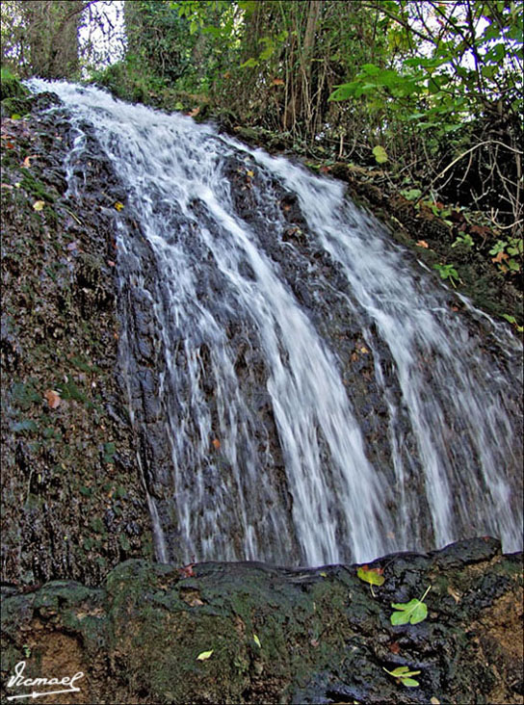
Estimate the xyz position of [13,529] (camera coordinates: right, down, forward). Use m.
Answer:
(-1.03, 0.73, 2.20)

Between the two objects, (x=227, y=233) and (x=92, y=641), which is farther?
(x=227, y=233)

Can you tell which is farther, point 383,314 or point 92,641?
point 383,314

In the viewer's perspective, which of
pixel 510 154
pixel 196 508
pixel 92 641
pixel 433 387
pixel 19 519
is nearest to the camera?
pixel 92 641

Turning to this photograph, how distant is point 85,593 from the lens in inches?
74.8

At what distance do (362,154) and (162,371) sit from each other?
5364 millimetres

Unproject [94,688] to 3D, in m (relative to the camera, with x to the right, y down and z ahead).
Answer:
(-0.52, 1.04, 1.64)

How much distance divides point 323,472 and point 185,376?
0.98m

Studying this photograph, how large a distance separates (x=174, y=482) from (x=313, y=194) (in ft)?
12.2

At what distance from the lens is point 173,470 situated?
2754 millimetres

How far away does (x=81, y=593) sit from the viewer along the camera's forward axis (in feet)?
6.22

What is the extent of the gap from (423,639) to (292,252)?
319 cm

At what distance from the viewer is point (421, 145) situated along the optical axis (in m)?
6.60

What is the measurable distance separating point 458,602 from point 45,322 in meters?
2.37

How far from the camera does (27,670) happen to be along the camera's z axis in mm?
1644

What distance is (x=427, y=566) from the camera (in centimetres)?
238

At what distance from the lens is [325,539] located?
9.53ft

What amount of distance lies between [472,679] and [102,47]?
10016mm

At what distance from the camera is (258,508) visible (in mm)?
2842

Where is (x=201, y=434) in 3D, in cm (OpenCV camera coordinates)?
(-33, 45, 292)

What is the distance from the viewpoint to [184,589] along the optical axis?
200 cm

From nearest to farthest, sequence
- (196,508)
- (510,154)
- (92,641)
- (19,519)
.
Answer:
(92,641), (19,519), (196,508), (510,154)

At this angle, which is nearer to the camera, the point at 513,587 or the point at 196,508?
the point at 513,587
